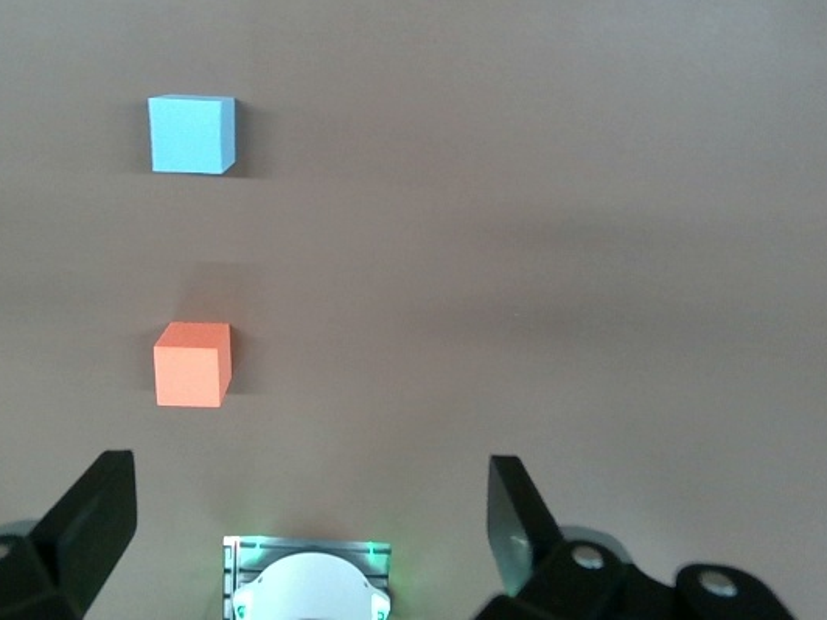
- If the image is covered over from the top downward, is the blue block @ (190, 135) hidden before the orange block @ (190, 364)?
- Yes.
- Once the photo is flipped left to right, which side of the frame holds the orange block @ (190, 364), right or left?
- Right.
